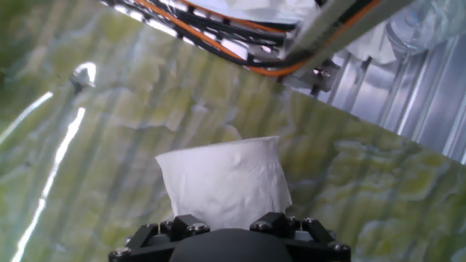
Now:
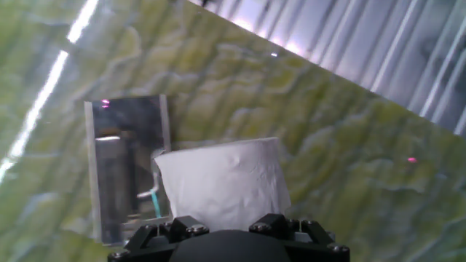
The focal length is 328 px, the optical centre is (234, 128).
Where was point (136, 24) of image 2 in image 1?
[239, 123]
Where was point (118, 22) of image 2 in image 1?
[218, 121]
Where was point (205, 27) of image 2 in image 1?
[322, 122]
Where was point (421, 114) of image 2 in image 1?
out of view
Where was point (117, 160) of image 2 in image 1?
out of view
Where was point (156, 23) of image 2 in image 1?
[262, 121]
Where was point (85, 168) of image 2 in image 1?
out of view
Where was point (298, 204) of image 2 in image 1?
out of view
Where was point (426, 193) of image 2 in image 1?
out of view
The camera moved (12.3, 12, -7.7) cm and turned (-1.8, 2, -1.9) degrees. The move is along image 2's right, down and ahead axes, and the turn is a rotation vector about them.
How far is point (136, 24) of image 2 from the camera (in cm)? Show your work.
In image 1: (239, 123)
Lens distortion: small
With the camera's turn undone = (239, 123) rotated by (1.8, -2, 1.9) degrees = (228, 113)
Shift in x = 228 − 136 = 92 px
Pixels from centre = 228 − 234 = -6 px
Depth = (focal length × move right − pixels from centre × move ahead) / shift = (328 × 12.3 − (-6) × (-7.7)) / 92 = (4034.4 − 46.2) / 92 = 3988.2 / 92 = 43.4 cm
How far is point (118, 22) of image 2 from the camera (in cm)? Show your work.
In image 1: (218, 121)
Lens distortion: small
With the camera's turn undone = (218, 121) rotated by (1.8, -2, 1.9) degrees = (207, 110)
Shift in x = 207 − 118 = 89 px
Pixels from centre = 207 − 234 = -27 px
Depth = (focal length × move right − pixels from centre × move ahead) / shift = (328 × 12.3 − (-27) × (-7.7)) / 89 = (4034.4 − 207.9) / 89 = 3826.5 / 89 = 43.0 cm
